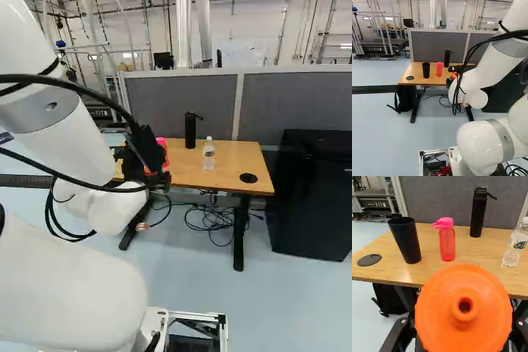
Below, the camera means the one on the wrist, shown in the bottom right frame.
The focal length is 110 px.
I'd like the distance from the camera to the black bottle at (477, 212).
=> 0.585 metres, roughly.
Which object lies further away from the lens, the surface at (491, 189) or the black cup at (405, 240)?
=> The surface at (491, 189).
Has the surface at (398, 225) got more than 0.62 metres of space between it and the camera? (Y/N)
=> N.
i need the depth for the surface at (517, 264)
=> It's about 0.434 metres away.
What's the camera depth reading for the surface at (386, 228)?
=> The depth is 2.823 metres.
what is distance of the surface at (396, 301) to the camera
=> Somewhere near 1.002 metres.
